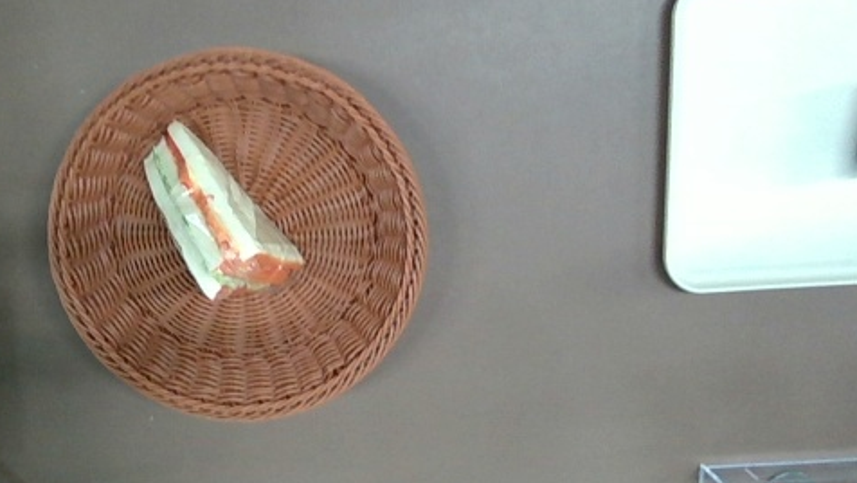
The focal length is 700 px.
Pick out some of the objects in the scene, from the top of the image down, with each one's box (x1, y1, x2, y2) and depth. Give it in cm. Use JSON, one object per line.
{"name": "round wicker basket", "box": [49, 49, 427, 420], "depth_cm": 57.0}
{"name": "wrapped sandwich", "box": [144, 121, 304, 299], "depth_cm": 47.5}

